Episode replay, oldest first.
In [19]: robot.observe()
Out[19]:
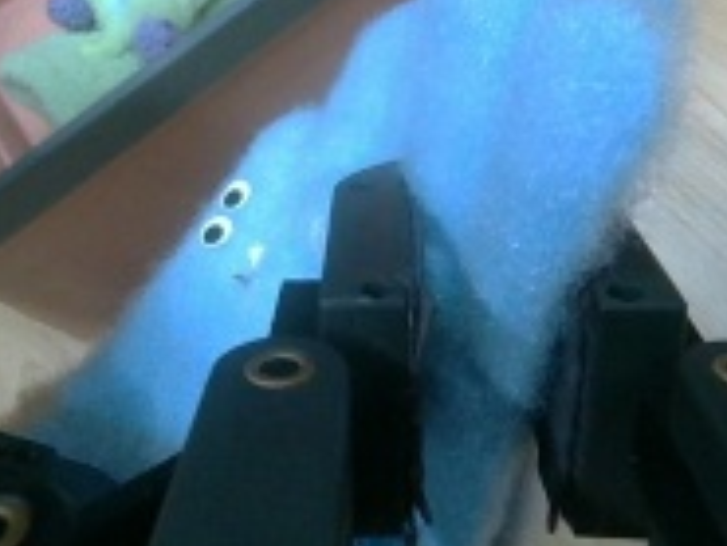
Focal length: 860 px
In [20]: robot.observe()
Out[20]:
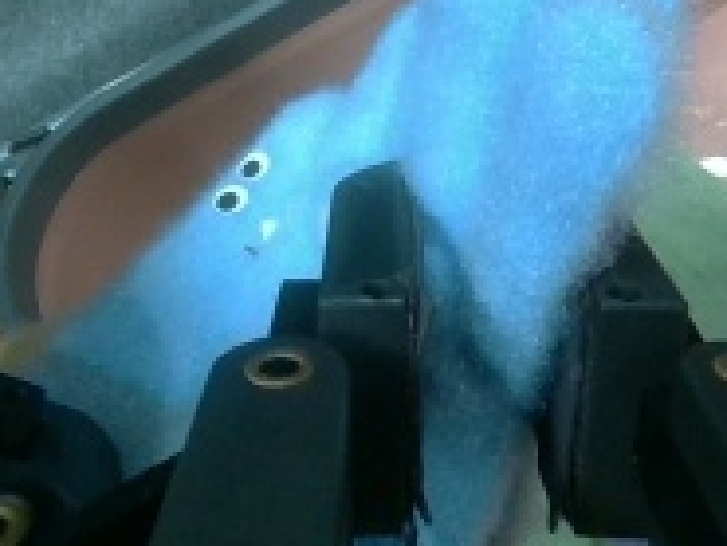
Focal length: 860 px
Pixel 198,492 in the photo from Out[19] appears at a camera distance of 58 millimetres.
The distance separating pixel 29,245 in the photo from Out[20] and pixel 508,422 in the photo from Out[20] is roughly 142 millimetres.
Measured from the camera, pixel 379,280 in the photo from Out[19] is 77 millimetres away.
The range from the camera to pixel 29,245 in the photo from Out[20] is 195 millimetres.
